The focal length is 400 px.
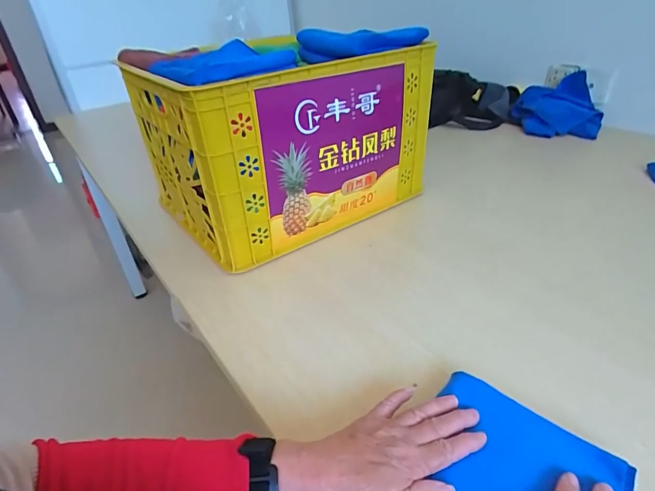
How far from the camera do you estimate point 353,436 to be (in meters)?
0.350

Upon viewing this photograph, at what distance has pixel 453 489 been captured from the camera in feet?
1.079

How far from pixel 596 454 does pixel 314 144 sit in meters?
0.523

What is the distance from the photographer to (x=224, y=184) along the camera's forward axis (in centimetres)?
58.5

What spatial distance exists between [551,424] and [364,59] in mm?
580

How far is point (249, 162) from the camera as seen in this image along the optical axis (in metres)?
0.588

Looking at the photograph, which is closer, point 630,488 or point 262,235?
point 630,488

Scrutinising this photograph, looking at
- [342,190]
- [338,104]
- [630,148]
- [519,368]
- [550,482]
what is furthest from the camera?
[630,148]

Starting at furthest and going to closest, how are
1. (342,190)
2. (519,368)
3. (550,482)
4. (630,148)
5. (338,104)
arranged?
(630,148) > (342,190) > (338,104) > (519,368) > (550,482)

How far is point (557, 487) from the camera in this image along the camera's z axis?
32.2 centimetres

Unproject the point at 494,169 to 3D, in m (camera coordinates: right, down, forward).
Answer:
(0.490, -0.222, 1.181)

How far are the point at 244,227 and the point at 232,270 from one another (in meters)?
0.081

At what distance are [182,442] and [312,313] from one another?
26.2 centimetres

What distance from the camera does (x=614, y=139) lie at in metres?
1.166

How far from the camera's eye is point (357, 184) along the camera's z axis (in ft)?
2.476

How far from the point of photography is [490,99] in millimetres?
1494

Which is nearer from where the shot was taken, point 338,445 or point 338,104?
point 338,445

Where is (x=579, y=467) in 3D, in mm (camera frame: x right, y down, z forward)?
(213, 188, 340)

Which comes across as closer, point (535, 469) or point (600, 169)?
point (535, 469)

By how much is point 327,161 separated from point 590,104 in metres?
1.076

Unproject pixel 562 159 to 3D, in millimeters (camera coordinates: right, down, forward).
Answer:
(691, -252, 1182)

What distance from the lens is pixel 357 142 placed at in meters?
0.707

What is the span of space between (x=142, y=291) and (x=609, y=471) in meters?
2.084
